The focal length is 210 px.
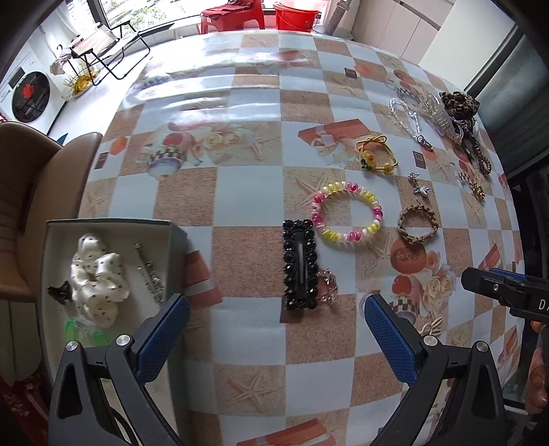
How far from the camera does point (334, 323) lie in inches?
6.77

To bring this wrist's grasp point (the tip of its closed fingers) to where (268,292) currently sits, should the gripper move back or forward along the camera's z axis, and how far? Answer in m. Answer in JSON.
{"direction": "forward", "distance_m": 0.046}

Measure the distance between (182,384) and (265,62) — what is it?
41.6 cm

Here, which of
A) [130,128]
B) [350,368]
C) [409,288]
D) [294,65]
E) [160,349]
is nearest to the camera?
[160,349]

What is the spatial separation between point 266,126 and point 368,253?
0.568ft

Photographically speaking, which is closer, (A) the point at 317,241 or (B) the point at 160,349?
(B) the point at 160,349

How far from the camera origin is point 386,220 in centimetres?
19.7

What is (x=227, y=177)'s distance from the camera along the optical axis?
0.653 feet

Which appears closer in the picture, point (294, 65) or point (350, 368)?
point (350, 368)

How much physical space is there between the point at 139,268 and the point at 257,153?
164mm

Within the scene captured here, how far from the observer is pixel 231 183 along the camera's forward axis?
0.20 meters

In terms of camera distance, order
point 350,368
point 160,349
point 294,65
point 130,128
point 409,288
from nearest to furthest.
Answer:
point 160,349 → point 350,368 → point 409,288 → point 130,128 → point 294,65

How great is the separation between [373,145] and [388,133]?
0.04 m

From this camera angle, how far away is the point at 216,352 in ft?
0.53

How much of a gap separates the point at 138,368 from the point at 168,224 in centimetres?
12.0

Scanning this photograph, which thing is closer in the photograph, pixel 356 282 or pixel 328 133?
pixel 356 282

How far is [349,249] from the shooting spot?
0.19 metres

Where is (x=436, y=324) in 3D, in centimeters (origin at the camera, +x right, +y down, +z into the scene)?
(18.0, 10.1, 17.2)

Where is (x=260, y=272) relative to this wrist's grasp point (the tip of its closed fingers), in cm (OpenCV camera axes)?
(-1.4, -0.2, 4.9)

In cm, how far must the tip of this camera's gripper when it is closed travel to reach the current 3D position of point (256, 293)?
5.1

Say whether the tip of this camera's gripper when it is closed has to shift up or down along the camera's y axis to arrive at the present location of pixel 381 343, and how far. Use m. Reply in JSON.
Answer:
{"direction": "down", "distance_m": 0.017}

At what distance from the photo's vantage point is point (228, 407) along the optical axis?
5.78 inches

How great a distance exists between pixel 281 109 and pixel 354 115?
0.10 meters

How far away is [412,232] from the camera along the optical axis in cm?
19.6

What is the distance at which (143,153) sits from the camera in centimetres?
20.2

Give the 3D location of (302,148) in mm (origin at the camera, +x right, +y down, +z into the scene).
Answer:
(28, -91, 211)

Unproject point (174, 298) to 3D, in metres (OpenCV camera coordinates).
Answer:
(-0.051, 0.032, 0.093)
